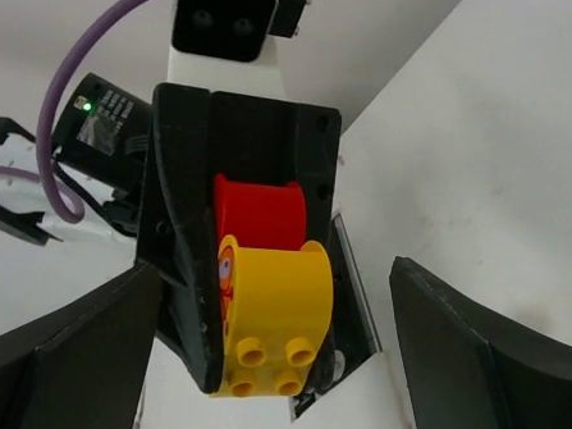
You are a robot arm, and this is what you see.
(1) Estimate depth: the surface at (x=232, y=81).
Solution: approximately 0.234m
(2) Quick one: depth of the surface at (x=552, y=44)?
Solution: approximately 0.440m
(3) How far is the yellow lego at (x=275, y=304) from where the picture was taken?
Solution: approximately 0.155m
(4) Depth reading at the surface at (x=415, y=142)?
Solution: approximately 0.544m
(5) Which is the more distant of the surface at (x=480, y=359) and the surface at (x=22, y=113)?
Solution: the surface at (x=22, y=113)
